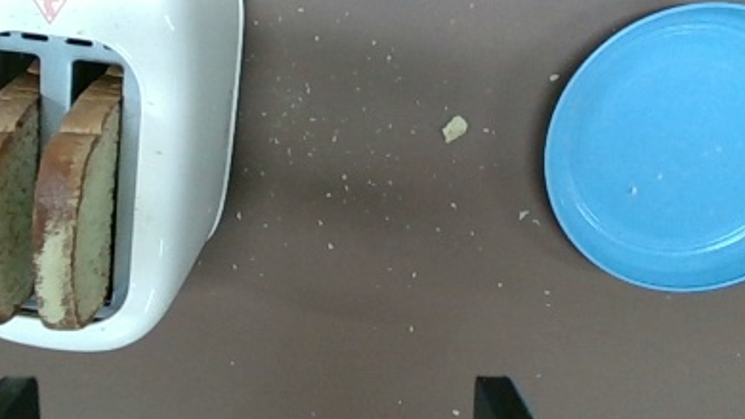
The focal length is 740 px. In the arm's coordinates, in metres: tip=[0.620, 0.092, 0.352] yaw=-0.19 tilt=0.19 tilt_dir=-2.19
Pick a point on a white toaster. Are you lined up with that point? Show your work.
White toaster: at (176, 87)
Going straight down, the gripper lands at: (333, 68)
Gap right in the image ≈ -0.068 m
Gap up in the image ≈ 0.022 m, ignoring height (the point only appears below the landing spot because of the viewpoint)
Image right, in the arm's axes = (cos(yaw), sin(yaw)) = (cos(-0.19), sin(-0.19)) = (0.982, -0.189)
Image up, in the arm's axes = (-sin(yaw), cos(yaw)) = (0.189, 0.982)
Move = gap right · image right + gap up · image up = -0.068 · (0.982, -0.189) + 0.022 · (0.189, 0.982) = (-0.063, 0.034) m
Goal = tip + move = (0.620, 0.092) + (-0.063, 0.034) = (0.557, 0.126) m
Distance to move = √((-0.063)² + 0.034²) = 0.072 m
Lined up (within 0.02 m)? 0.072 ≥ 0.02, so no
